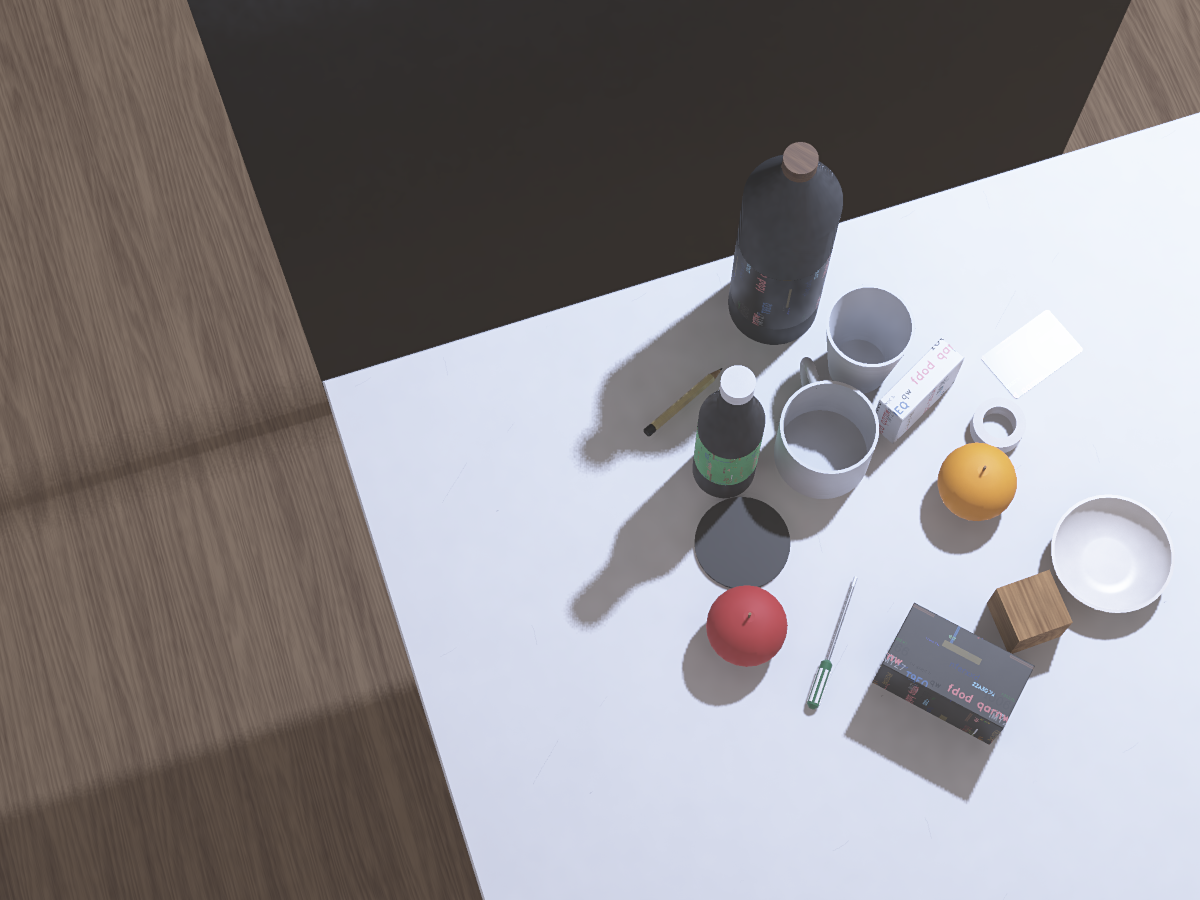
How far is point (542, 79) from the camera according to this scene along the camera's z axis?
2.171m

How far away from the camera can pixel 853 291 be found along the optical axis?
1966 millimetres

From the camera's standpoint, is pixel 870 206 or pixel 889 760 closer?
pixel 889 760

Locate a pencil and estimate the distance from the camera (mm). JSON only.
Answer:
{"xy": [681, 403], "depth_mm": 2027}

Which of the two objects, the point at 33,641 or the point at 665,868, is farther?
the point at 33,641

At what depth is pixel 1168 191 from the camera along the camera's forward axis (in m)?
2.109

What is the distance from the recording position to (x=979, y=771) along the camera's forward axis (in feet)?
6.296

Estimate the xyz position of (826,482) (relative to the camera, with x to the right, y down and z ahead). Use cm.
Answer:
(21.0, 3.0, 195.7)

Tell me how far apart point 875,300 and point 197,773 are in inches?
45.90

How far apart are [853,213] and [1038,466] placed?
0.828 metres

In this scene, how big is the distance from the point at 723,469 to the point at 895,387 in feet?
0.607

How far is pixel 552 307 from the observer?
107.65 inches

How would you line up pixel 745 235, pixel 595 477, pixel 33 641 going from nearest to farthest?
1. pixel 745 235
2. pixel 595 477
3. pixel 33 641

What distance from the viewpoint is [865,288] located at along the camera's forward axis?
1966mm

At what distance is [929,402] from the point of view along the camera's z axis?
2009 mm

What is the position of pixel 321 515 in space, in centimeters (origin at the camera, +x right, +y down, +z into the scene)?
(-36.7, 8.6, 278.0)

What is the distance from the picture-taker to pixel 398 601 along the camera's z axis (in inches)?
77.64

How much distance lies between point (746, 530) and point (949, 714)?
25.5 cm
